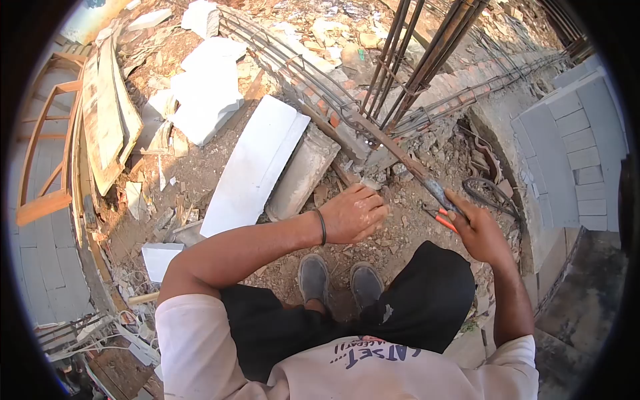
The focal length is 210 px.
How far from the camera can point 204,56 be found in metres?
0.612

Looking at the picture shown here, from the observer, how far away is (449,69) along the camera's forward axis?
2.145ft

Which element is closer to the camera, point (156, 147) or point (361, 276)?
point (361, 276)

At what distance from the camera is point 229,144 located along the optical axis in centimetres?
74.2

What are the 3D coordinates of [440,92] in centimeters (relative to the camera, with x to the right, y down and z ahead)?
(43.7, -42.4, 58.5)

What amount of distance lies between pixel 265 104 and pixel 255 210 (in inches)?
15.54

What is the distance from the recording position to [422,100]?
57.8cm

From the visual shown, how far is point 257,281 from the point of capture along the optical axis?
71.3 centimetres

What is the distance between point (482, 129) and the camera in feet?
2.206

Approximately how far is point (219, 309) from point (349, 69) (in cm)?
85.2

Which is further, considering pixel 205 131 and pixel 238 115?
pixel 238 115

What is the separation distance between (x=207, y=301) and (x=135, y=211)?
989mm

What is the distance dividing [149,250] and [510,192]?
172.8 cm

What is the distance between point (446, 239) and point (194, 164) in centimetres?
104.3

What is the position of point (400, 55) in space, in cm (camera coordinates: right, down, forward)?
(13.6, -26.3, 26.8)

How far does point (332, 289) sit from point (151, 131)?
3.401ft

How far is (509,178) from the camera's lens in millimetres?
638

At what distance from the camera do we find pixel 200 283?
22.0cm

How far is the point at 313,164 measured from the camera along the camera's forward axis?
72.1 centimetres

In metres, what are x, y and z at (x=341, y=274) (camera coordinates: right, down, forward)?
(0.062, 0.238, 0.681)

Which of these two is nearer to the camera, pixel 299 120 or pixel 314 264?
pixel 314 264
